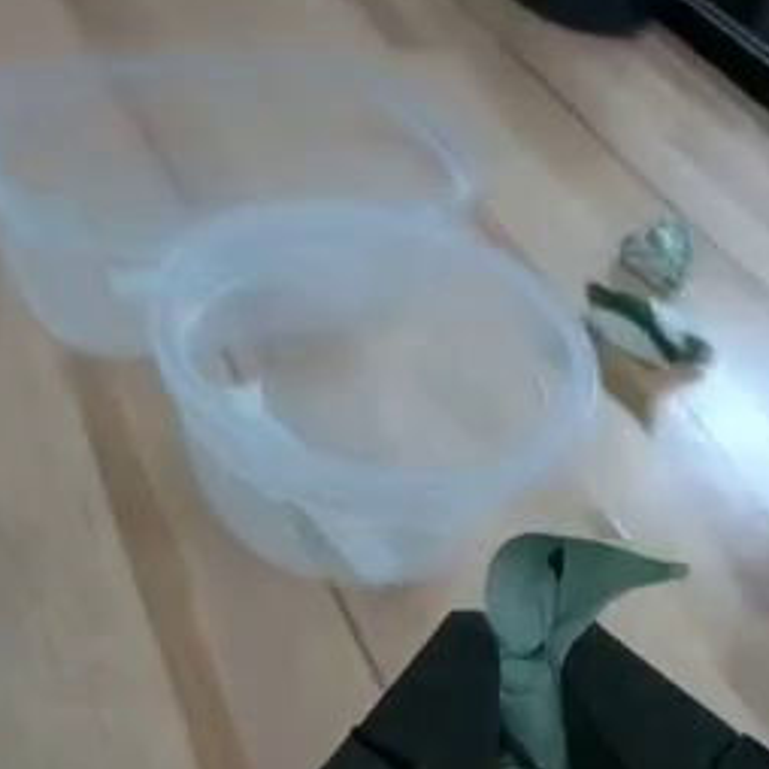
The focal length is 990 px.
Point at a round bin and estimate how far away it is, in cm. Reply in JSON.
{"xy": [379, 367], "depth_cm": 30.9}
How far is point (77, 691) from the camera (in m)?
0.210
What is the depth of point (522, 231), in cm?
38.8
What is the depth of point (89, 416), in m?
0.264
